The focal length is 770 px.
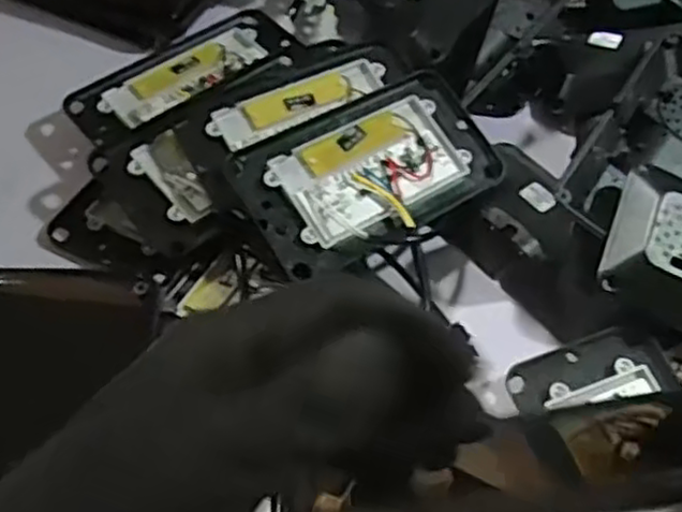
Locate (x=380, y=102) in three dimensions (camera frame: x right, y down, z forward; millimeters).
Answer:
(25, -96, 480)

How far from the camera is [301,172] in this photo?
44.4 centimetres

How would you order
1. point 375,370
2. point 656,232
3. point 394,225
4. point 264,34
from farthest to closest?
point 264,34 → point 394,225 → point 656,232 → point 375,370

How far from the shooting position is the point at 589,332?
0.42m

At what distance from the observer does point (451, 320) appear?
0.44 meters

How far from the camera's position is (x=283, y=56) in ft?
1.73

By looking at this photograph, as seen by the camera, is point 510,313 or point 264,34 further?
point 264,34

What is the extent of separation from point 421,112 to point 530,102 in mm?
108

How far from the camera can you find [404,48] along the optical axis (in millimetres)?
526

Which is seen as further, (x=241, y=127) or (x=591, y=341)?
(x=241, y=127)

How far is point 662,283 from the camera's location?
0.42 meters

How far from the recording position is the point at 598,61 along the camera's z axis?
1.761 feet

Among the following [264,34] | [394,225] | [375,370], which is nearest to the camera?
[375,370]

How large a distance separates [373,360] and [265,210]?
0.25 metres

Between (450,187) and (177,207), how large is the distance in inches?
6.39

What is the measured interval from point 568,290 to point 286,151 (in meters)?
0.18

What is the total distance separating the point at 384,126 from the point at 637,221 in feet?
0.52

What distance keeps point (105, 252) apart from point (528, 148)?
284 millimetres

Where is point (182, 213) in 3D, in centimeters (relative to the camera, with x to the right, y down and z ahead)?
(-9.1, -2.5, 45.2)

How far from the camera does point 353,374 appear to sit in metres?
0.19

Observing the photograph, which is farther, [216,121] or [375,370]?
[216,121]

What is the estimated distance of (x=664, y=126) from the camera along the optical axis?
1.545ft

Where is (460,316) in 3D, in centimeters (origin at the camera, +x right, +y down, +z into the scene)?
(6.9, 3.5, 44.0)
